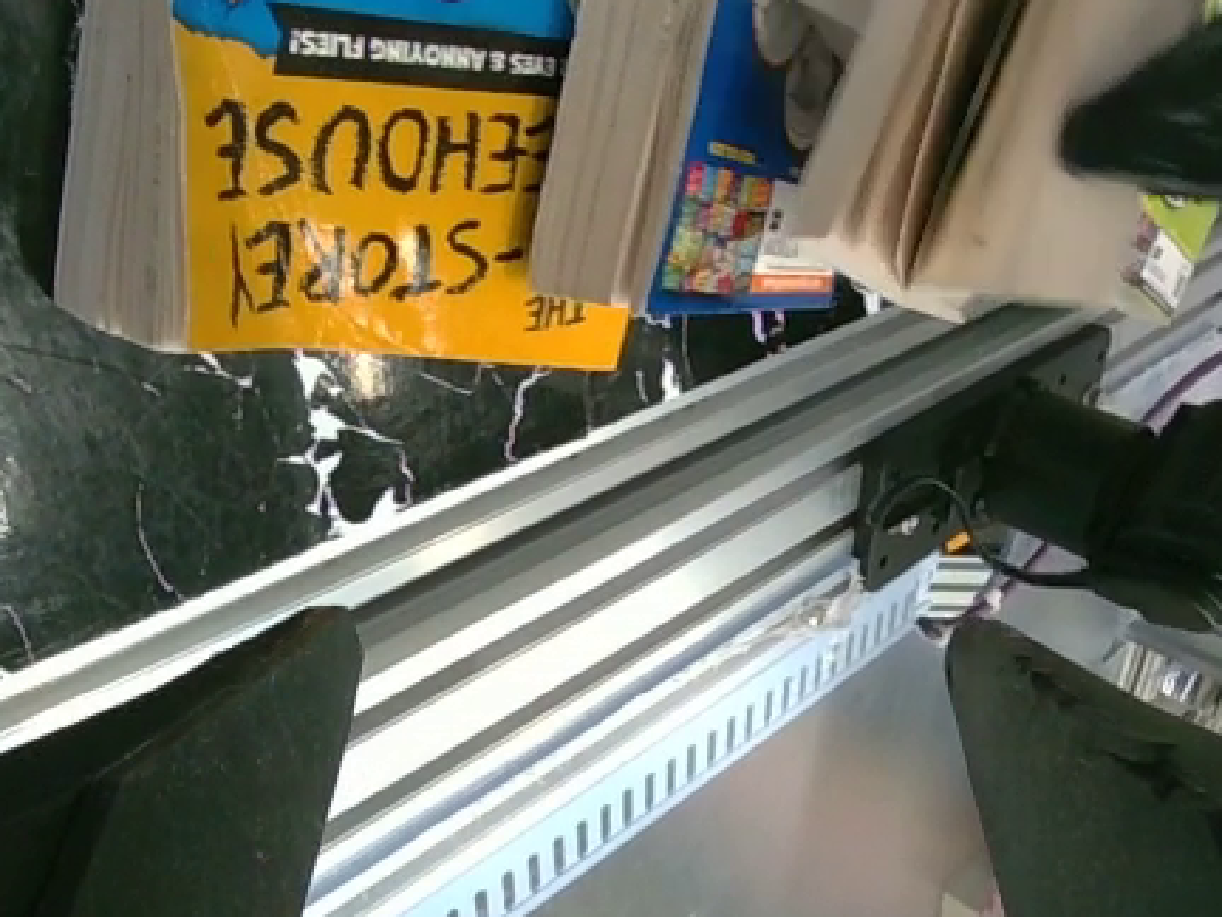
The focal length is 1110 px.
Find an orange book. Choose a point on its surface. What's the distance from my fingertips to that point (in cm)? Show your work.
Where the fingertips would meet: pixel (651, 643), depth ≈ 14.9 cm
Orange book: pixel (366, 179), depth ≈ 21.0 cm
Ahead = object depth − fingertip depth = 21.0 − 14.9 = 6.1 cm
Right of the fingertips ≈ -5.5 cm
Down from the fingertips ≈ -8.1 cm
Straight-line distance = √(ahead² + right² + down²) = √(6.1² + (-5.5)² + (-8.1)²) = 11.5 cm
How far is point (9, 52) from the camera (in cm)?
18.0
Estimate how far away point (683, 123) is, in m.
0.23
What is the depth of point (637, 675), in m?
0.38
